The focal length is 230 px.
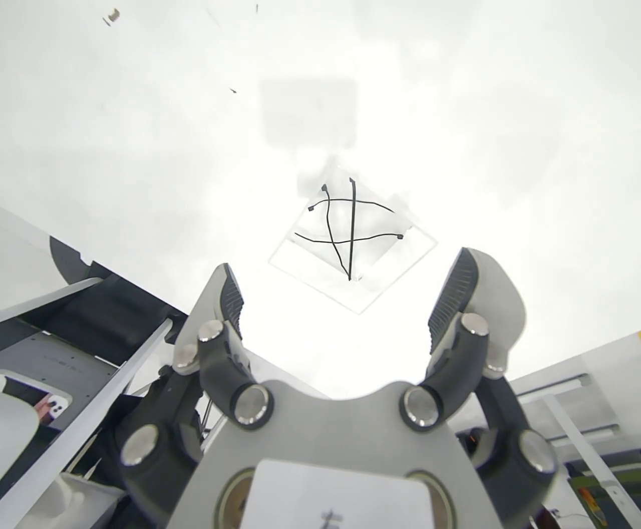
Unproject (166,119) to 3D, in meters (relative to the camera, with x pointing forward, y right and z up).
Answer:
(0.166, -0.129, 0.094)

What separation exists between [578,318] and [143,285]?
47.2 cm

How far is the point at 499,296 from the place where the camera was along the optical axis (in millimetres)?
83

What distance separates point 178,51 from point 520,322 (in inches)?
9.37

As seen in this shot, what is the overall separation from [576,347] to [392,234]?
0.869 feet

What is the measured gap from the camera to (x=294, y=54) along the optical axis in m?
0.14

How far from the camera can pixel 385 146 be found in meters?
0.17

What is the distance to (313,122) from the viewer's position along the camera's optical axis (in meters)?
0.16

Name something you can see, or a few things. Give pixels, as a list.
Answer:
- clear square tray (326,289)
- zip ties (352,225)

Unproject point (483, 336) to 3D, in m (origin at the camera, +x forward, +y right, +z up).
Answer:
(0.073, 0.047, -0.029)

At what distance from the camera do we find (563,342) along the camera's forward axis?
255 millimetres

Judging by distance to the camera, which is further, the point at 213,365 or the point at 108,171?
the point at 108,171

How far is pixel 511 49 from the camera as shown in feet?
0.45

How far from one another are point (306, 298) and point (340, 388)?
7.11 inches

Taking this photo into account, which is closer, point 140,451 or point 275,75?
point 140,451

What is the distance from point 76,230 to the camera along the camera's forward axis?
0.22 m

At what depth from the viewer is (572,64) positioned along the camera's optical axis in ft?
0.45

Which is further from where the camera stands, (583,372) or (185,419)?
(583,372)
